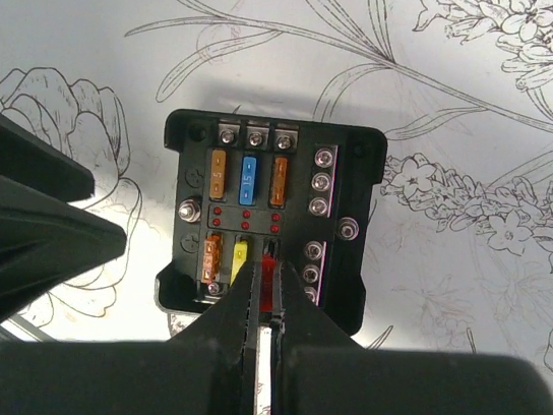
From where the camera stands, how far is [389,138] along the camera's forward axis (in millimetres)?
187

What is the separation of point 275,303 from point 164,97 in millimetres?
131

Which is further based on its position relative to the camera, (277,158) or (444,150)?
(444,150)

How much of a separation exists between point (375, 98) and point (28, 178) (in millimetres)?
149

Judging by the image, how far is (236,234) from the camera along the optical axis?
17.0cm

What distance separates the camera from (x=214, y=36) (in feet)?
0.617

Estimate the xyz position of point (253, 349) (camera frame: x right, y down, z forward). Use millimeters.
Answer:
(-4, 26, 73)

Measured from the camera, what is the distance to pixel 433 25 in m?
0.180

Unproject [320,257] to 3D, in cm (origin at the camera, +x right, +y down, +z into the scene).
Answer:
(1.9, 2.1, 16.8)

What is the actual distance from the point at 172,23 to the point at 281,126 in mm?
78

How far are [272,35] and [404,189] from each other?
94mm

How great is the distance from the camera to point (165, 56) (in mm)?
191

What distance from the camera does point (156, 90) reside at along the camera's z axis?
193mm

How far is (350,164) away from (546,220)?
100 mm

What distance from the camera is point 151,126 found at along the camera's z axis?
7.65 inches

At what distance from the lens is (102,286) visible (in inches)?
8.06

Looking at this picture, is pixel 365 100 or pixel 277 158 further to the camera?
pixel 365 100

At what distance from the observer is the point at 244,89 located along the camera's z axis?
0.621 ft

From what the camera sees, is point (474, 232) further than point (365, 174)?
Yes

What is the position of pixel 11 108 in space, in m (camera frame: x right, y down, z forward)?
(-0.133, -0.050, 0.199)
